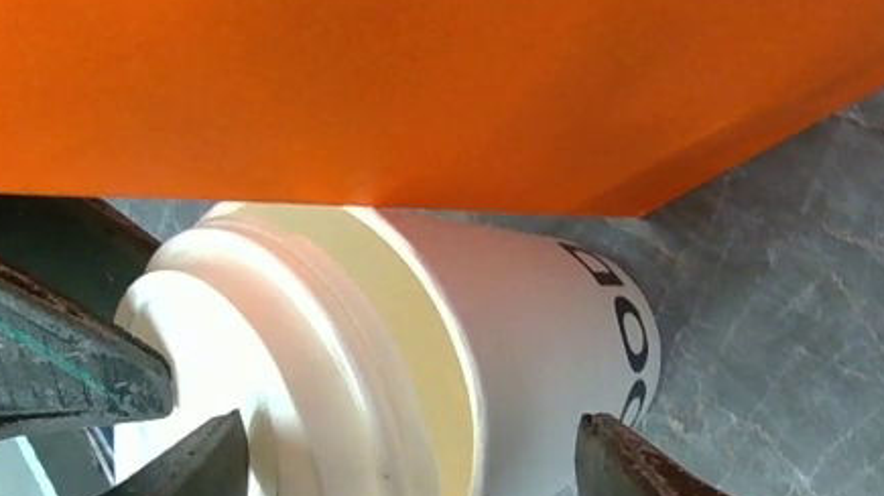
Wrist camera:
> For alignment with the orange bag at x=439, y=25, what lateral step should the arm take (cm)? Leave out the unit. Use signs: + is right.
0.4
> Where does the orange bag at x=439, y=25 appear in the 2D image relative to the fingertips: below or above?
above
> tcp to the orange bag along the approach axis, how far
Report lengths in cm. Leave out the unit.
1.2
